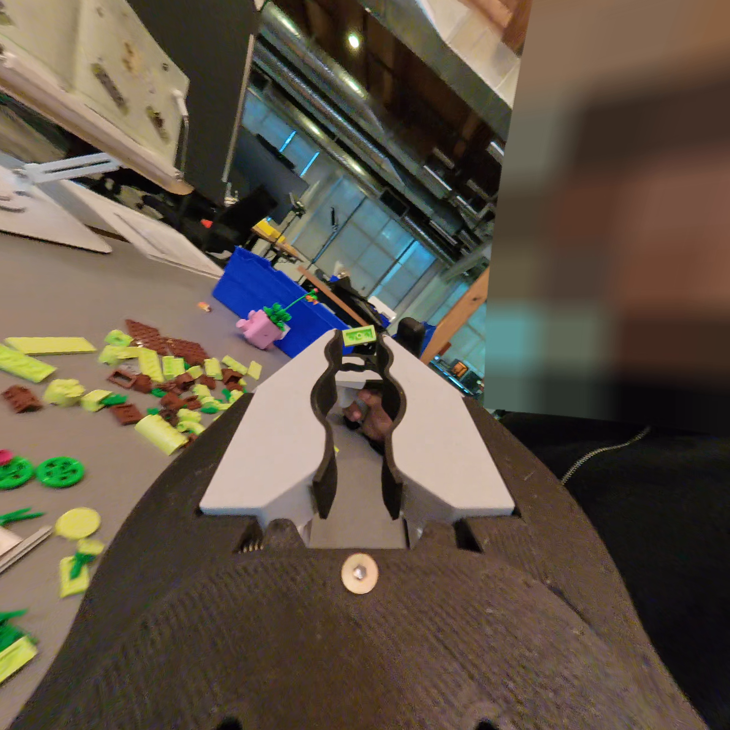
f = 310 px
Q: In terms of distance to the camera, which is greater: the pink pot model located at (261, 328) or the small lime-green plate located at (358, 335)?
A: The pink pot model
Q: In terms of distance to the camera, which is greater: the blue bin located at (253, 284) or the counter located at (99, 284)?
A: The blue bin
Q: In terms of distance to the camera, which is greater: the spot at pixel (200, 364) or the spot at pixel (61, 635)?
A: The spot at pixel (200, 364)
